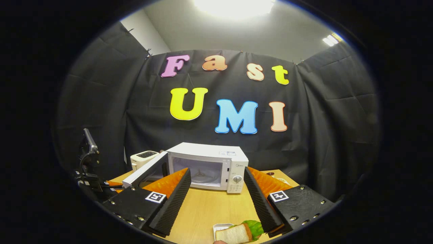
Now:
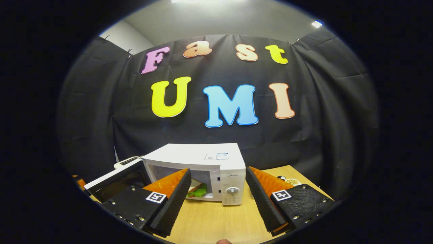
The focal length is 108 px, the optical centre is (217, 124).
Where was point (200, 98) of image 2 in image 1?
[213, 108]
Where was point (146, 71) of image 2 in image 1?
[166, 75]
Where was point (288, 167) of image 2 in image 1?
[278, 171]
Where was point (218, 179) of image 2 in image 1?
[228, 169]
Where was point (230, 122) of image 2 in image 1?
[234, 130]
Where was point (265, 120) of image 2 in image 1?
[262, 132]
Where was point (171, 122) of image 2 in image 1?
[185, 124]
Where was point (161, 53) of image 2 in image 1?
[182, 61]
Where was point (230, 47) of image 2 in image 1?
[242, 65]
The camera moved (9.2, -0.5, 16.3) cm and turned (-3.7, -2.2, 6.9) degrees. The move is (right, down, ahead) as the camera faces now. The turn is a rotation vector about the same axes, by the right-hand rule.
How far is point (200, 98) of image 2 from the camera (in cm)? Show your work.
Match in image 1: (213, 108)
Lens distortion: too large to triangulate
Depth ≈ 68.6 cm
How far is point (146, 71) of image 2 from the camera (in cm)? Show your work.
Match in image 1: (166, 75)
Lens distortion: too large to triangulate
Depth ≈ 67.9 cm
